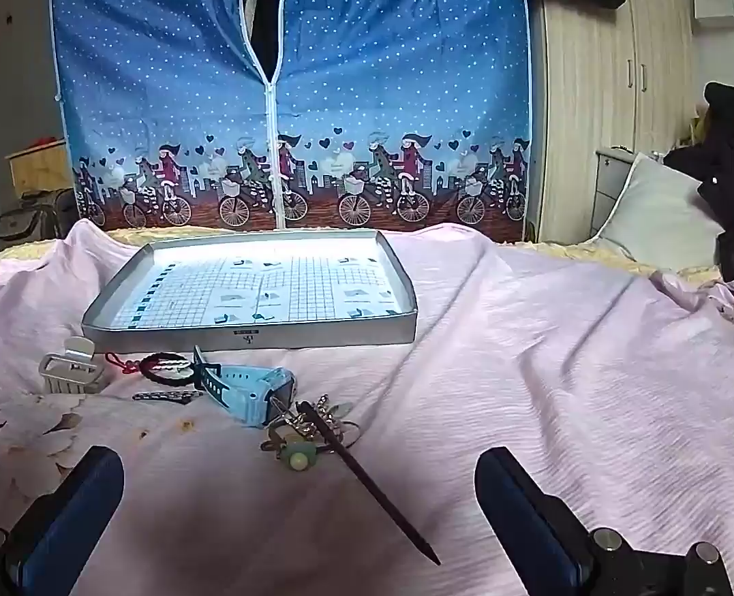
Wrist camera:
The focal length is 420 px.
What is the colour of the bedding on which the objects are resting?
Pale pink.

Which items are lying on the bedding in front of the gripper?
A shallow tray, a claw hair clip, a watch, a dark stick, dark and red bands, a small slim dark item, and some jewellery-like pieces.

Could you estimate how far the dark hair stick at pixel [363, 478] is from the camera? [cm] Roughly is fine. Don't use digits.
twenty-four centimetres

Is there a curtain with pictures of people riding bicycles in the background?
Yes, there is.

